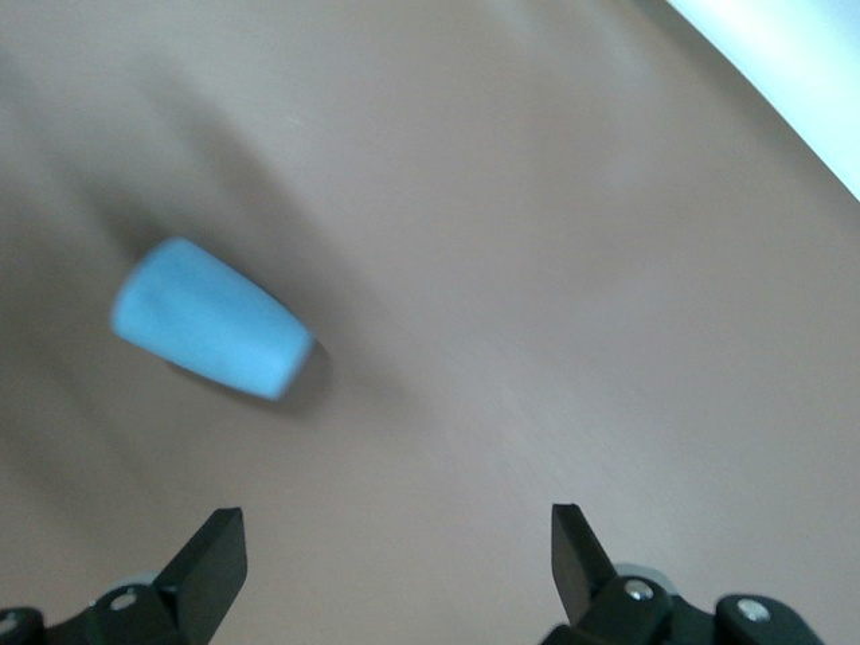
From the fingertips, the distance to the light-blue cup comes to 22.4 cm.
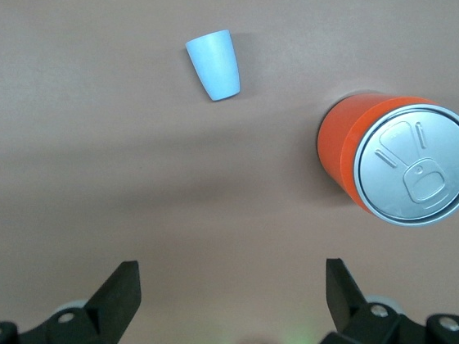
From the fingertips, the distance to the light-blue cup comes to 42.0 cm.
